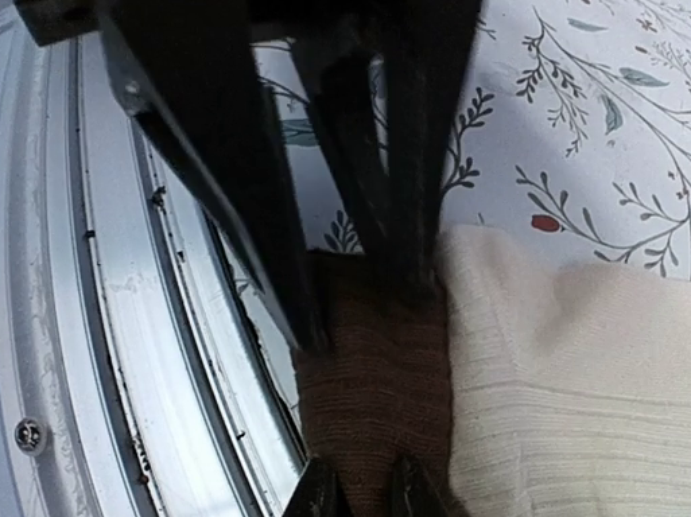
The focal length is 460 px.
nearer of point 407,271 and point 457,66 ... Point 457,66.
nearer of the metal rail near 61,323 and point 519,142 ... The metal rail near 61,323.
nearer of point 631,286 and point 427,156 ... Point 427,156.
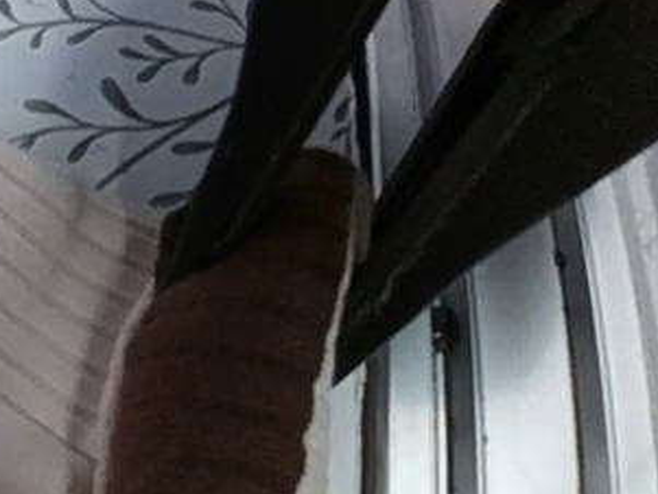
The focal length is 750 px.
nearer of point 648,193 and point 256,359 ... Point 256,359.
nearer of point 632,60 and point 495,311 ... Point 632,60.
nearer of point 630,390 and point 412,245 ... Point 412,245.
